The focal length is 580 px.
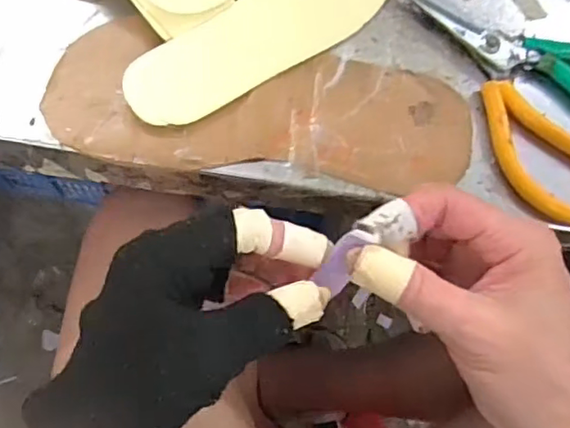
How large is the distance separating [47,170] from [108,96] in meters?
0.064

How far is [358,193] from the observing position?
13.32 inches

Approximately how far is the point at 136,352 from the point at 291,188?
15.7 centimetres

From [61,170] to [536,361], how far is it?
27.9cm

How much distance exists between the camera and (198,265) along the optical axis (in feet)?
0.741

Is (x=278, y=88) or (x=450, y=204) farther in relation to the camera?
(x=278, y=88)

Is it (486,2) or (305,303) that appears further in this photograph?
(486,2)

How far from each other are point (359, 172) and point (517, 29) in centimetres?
14.3

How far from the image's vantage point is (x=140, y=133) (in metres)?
0.335

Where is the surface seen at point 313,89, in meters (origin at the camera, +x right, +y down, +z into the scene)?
(0.016, -0.076, 0.354)

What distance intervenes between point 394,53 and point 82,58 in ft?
0.642

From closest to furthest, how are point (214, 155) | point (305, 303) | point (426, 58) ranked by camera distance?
1. point (305, 303)
2. point (214, 155)
3. point (426, 58)

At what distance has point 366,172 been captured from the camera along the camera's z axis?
13.56 inches

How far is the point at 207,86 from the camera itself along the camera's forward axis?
343 millimetres

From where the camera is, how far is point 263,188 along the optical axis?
34.3 centimetres

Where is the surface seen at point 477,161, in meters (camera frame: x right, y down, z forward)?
(0.112, -0.031, 0.353)

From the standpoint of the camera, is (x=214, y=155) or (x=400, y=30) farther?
(x=400, y=30)

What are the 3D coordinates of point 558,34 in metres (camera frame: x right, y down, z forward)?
(0.170, -0.113, 0.384)

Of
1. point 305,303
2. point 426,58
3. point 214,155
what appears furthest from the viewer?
point 426,58

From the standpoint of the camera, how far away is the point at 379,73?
14.19 inches

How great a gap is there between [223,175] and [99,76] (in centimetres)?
10.1

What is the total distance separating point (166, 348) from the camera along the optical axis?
8.31 inches

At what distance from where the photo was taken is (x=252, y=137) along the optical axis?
342mm
